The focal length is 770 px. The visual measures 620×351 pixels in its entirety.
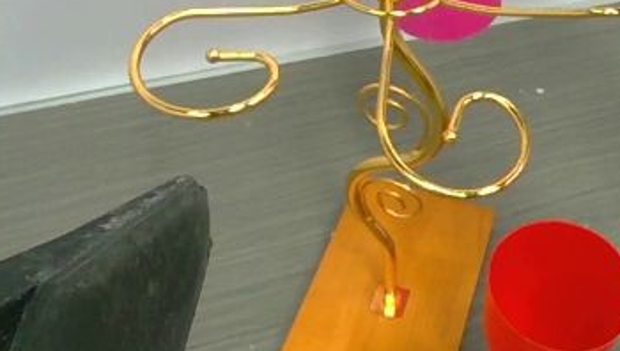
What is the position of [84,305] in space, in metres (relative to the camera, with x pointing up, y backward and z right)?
(-0.016, -0.107, -0.028)

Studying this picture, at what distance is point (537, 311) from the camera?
491 millimetres

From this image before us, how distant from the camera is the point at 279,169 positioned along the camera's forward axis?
2.273 ft

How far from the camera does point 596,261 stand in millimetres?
444

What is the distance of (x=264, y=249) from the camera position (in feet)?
2.11

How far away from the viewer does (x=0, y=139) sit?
2.398 feet

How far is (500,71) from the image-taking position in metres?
0.76

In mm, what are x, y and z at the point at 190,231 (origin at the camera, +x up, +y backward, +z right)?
(-10, -147, -21)

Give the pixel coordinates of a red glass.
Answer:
(553,314)

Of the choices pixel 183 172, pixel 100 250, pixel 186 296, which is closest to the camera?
pixel 100 250

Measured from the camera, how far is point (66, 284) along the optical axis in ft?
0.34

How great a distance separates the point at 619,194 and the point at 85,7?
19.82 inches

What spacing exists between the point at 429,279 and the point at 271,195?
0.528 feet

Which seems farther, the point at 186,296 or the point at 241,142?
the point at 241,142

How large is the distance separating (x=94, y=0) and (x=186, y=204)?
612 millimetres

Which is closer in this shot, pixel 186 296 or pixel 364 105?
pixel 186 296

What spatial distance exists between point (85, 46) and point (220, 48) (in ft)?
0.40

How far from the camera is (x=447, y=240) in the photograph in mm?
612
